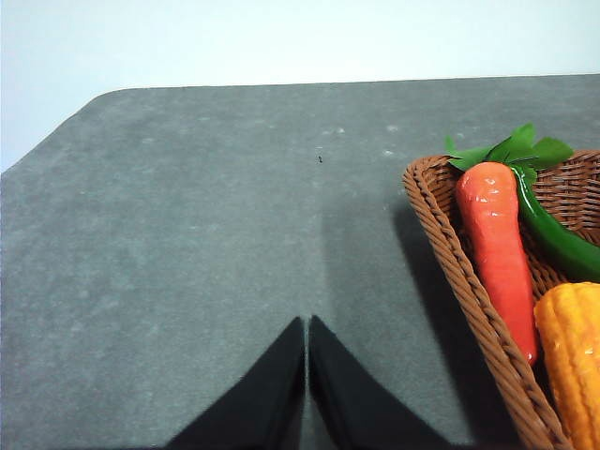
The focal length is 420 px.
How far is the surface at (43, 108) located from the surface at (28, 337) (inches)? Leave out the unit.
23.2
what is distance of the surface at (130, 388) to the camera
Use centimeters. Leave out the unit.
24.2
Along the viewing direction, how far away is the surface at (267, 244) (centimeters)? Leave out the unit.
35.3
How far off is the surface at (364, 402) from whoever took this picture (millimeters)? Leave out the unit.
79
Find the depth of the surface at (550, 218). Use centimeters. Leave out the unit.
29.9
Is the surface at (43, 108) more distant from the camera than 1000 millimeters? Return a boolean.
false
